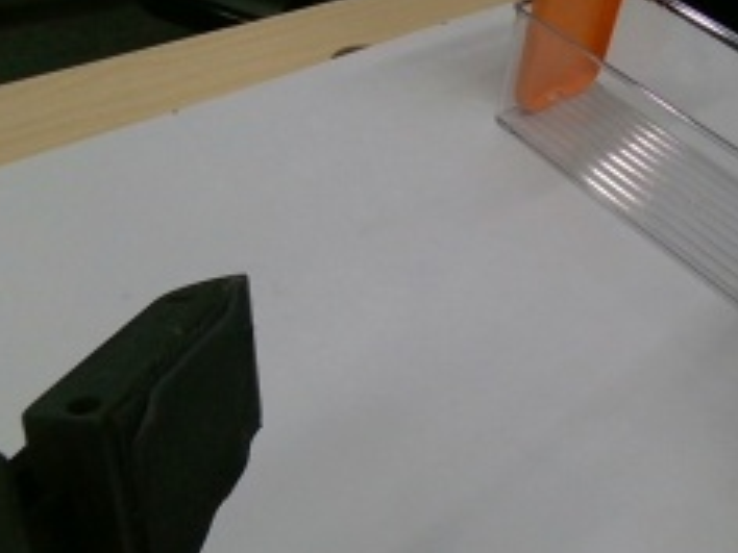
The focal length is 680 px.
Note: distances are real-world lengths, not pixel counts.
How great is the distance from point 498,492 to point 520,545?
0.02 meters

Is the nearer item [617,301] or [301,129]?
[617,301]

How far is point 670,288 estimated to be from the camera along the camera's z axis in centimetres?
33.4

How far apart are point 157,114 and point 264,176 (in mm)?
106

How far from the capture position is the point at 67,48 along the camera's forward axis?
162.4 cm

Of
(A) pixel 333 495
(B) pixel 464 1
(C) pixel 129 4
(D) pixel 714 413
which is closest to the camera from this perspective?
(A) pixel 333 495

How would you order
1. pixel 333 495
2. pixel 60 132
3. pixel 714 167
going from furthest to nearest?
pixel 60 132
pixel 714 167
pixel 333 495

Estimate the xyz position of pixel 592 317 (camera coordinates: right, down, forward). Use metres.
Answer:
(0.109, 0.020, 0.319)

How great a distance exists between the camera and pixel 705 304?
0.33 meters

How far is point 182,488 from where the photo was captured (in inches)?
3.12

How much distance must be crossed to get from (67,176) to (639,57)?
342 mm

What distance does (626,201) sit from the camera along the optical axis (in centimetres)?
37.4

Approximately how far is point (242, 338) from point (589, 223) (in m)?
0.31

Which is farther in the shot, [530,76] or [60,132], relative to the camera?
[60,132]

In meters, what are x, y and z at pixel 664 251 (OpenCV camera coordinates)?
(0.161, -0.014, 0.353)

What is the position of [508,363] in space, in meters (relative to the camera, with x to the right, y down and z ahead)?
(0.063, 0.039, 0.299)

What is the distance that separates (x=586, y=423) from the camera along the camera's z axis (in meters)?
0.28

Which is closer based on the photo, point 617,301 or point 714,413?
point 714,413

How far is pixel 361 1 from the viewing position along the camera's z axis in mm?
551

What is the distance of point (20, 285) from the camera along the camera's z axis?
0.32m

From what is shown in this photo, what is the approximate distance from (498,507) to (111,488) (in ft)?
0.69

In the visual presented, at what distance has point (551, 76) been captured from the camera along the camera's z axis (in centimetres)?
37.2

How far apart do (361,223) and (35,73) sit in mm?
1437
